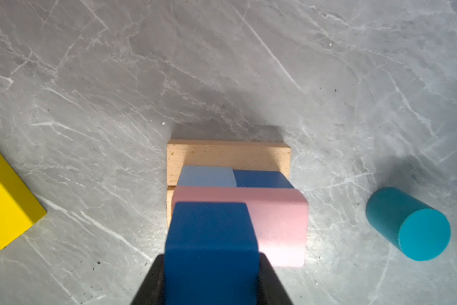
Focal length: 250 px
Horizontal alignment with the pink slab at column 281, row 223 requires moving which way, left or right?
right
By how much, and which way, is the light blue cube at column 205, row 175 off to the side of the gripper?
left: 2 mm
Would a 100 mm advance of the TCP along its approach vector fall short of the light blue cube at column 205, row 175? Yes or no?
no
Say whether I should move up or down, in my camera's view, to point at the dark blue cube at column 211, row 254.
up
How far does the arm still need to advance before the fingertips are even with the pink slab at column 281, row 223?
18 mm
